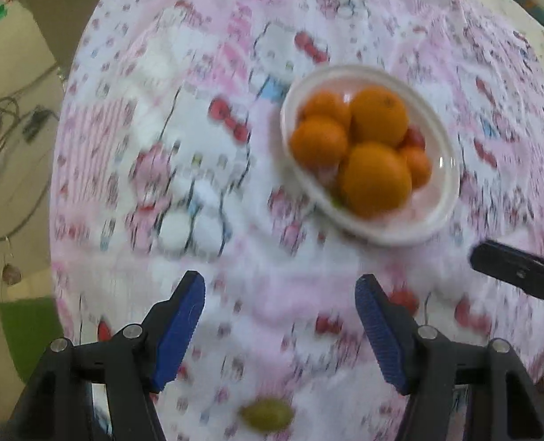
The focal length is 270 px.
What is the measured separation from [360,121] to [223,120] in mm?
121

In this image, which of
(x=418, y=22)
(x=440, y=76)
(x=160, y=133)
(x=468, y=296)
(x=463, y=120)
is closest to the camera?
(x=160, y=133)

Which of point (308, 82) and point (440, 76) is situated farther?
point (440, 76)

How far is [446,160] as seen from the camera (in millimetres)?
251

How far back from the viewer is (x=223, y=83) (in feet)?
0.727

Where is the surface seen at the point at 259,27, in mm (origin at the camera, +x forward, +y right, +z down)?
(262, -16, -225)

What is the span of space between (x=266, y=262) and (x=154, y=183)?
0.330 ft

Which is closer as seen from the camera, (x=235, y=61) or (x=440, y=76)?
(x=235, y=61)

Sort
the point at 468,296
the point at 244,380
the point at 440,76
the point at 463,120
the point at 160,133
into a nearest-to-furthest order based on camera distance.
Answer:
the point at 244,380, the point at 160,133, the point at 468,296, the point at 463,120, the point at 440,76

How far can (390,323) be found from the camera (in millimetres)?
80

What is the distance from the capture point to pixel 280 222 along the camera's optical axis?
0.208 m

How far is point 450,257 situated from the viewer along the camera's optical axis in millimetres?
231

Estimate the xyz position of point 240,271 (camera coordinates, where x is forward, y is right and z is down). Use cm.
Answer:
(19.1, -2.2, 3.6)

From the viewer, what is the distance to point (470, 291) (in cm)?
22.5

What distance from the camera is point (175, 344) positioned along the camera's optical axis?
0.081 m

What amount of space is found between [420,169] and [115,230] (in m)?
0.261

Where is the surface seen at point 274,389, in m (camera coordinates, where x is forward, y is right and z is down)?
(0.175, 0.001, 0.125)

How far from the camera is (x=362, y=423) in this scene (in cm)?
17.0

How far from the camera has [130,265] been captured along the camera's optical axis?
0.567ft

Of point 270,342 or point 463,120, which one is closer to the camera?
point 270,342

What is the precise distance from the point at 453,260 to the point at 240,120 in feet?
0.800

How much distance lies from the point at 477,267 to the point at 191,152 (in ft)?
0.701

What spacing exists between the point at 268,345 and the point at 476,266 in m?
0.153
